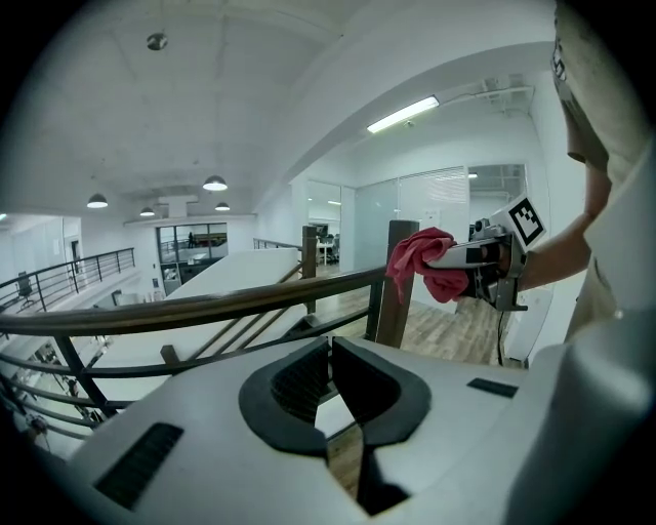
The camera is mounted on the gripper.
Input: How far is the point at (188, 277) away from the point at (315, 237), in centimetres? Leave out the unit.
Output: 687.7
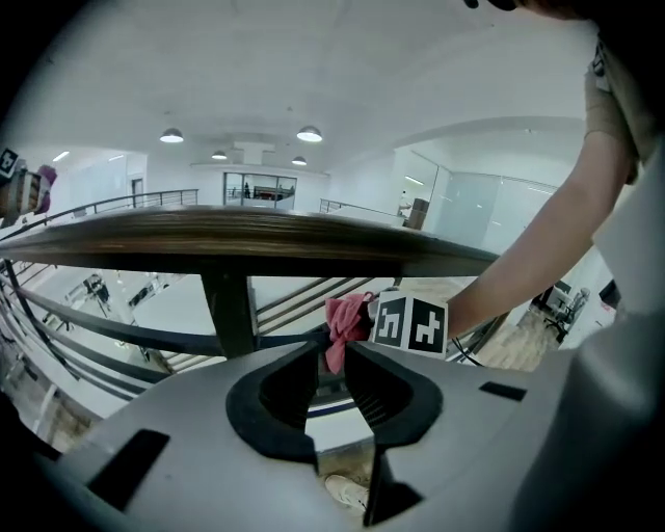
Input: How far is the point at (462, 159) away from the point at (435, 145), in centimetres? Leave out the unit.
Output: 79.8
